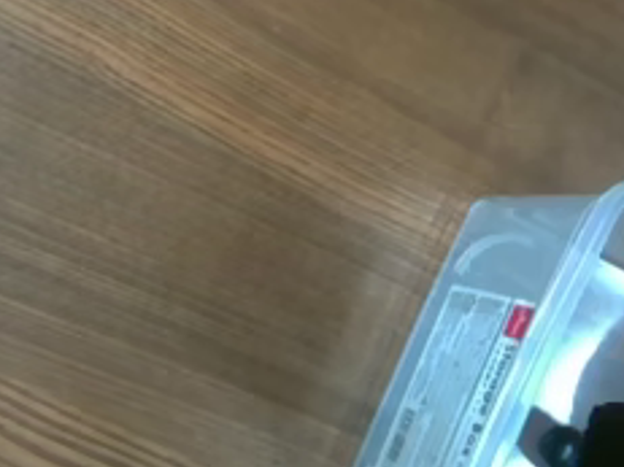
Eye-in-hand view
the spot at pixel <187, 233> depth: 35 cm.
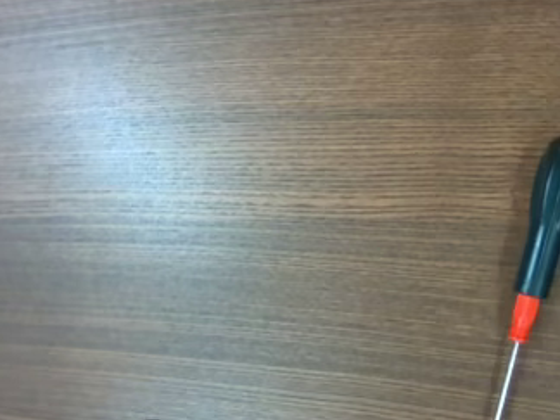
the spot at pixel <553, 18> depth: 26 cm.
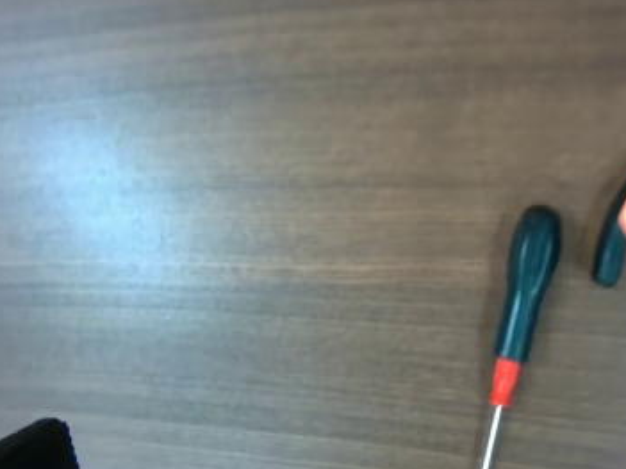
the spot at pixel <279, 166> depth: 33 cm.
